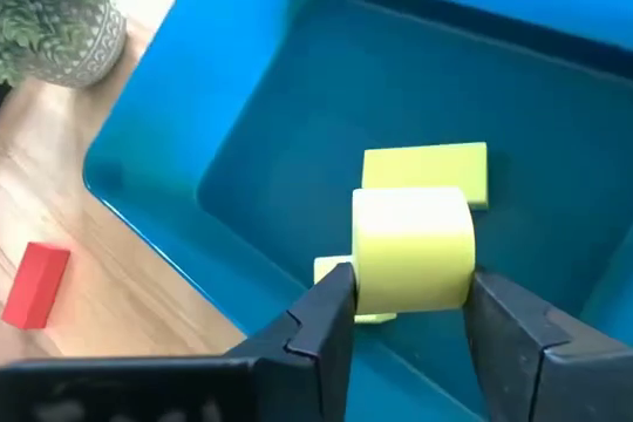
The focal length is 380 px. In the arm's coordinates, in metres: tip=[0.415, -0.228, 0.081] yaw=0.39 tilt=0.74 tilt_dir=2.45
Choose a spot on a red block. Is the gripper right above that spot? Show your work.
Red block: at (32, 294)
Going straight down, the gripper lands at: (407, 276)
Offset right in the picture ≈ -0.304 m
Offset up in the picture ≈ 0.004 m
Picture right, in the arm's axes = (cos(yaw), sin(yaw)) = (cos(0.39), sin(0.39)) = (0.925, 0.380)
Picture up, in the arm's axes = (-sin(yaw), cos(yaw)) = (-0.380, 0.925)
Move = offset right * picture right + offset up * picture up = -0.304 * (0.925, 0.380) + 0.004 * (-0.380, 0.925) = (-0.283, -0.112) m
Target = tip + move = (0.415, -0.228) + (-0.283, -0.112) = (0.132, -0.340) m
Distance to move = sqrt((-0.283)^2 + (-0.112)^2) = 0.304 m
Lined up (within 0.02 m)? 0.304 >= 0.02, so no
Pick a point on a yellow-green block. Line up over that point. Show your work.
Yellow-green block: at (433, 165)
Going straight down, the gripper lands at: (407, 276)
Offset right in the picture ≈ -0.006 m (measured parallel to the ground, though from here the point appears right of the landing spot)
Offset up in the picture ≈ 0.060 m
Picture right, in the arm's axes = (cos(yaw), sin(yaw)) = (cos(0.39), sin(0.39)) = (0.925, 0.380)
Picture up, in the arm's axes = (-sin(yaw), cos(yaw)) = (-0.380, 0.925)
Move = offset right * picture right + offset up * picture up = -0.006 * (0.925, 0.380) + 0.060 * (-0.380, 0.925) = (-0.028, 0.053) m
Target = tip + move = (0.415, -0.228) + (-0.028, 0.053) = (0.387, -0.175) m
Distance to move = sqrt((-0.028)^2 + 0.053^2) = 0.060 m
Lined up already (within 0.02 m)? 0.060 >= 0.02, so no
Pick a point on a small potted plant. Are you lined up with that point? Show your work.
Small potted plant: at (55, 36)
Going straight down, the gripper lands at: (407, 276)
Offset right in the picture ≈ -0.239 m
Offset up in the picture ≈ 0.165 m
Picture right, in the arm's axes = (cos(yaw), sin(yaw)) = (cos(0.39), sin(0.39)) = (0.925, 0.380)
Picture up, in the arm's axes = (-sin(yaw), cos(yaw)) = (-0.380, 0.925)
Move = offset right * picture right + offset up * picture up = -0.239 * (0.925, 0.380) + 0.165 * (-0.380, 0.925) = (-0.284, 0.062) m
Target = tip + move = (0.415, -0.228) + (-0.284, 0.062) = (0.131, -0.166) m
Distance to move = sqrt((-0.284)^2 + 0.062^2) = 0.291 m
Lined up (within 0.02 m)? 0.291 >= 0.02, so no
